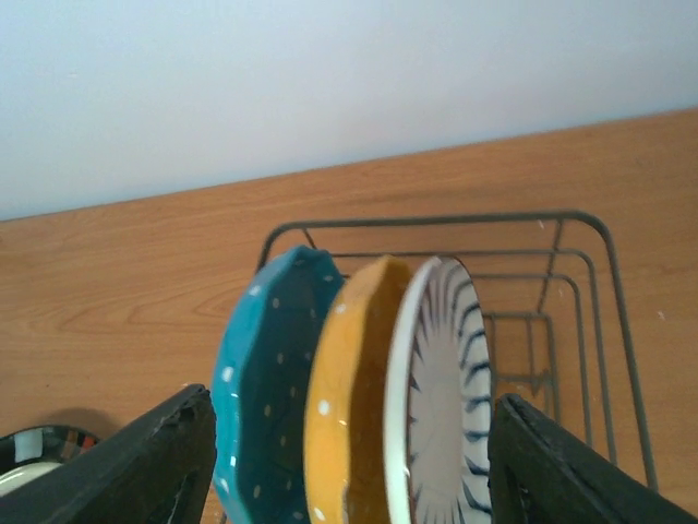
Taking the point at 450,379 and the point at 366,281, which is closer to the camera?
the point at 366,281

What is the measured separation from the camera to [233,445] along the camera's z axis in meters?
0.206

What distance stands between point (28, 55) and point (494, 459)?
1.966ft

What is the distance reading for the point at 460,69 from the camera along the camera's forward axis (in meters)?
0.446

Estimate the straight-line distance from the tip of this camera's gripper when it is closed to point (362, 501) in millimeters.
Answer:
124

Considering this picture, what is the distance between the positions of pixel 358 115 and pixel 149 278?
0.330m

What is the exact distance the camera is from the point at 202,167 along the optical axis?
59.2 centimetres

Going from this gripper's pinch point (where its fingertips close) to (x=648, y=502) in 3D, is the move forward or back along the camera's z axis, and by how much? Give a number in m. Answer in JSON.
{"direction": "back", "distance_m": 0.042}

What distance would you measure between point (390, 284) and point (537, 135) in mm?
357

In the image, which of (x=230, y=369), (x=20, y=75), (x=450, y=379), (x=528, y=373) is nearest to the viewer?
(x=230, y=369)

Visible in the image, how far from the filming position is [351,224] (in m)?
0.482

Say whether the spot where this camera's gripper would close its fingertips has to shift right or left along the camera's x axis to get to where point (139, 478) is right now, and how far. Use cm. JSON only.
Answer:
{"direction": "left", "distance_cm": 3.3}

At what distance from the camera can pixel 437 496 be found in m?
0.236

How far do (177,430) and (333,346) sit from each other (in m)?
0.135

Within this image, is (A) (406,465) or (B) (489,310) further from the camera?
(B) (489,310)

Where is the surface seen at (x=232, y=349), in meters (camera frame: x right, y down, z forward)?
(-0.059, 0.046, 0.218)

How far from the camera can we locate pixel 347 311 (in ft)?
0.708

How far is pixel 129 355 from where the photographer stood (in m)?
0.481

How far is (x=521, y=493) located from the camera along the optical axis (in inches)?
3.13

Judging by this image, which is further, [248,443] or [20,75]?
[20,75]

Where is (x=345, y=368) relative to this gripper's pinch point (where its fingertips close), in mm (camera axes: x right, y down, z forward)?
(-3, 18, 102)

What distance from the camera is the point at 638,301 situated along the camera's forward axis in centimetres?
35.9

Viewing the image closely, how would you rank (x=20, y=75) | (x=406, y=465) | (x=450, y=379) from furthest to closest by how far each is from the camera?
(x=20, y=75) → (x=450, y=379) → (x=406, y=465)

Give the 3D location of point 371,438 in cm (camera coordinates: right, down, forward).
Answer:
(1.1, 8.3, 19.7)

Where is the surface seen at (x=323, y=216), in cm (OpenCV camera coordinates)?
(-3.1, -5.2, 51.7)

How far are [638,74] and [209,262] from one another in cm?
51.7

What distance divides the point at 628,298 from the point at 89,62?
1.947 ft
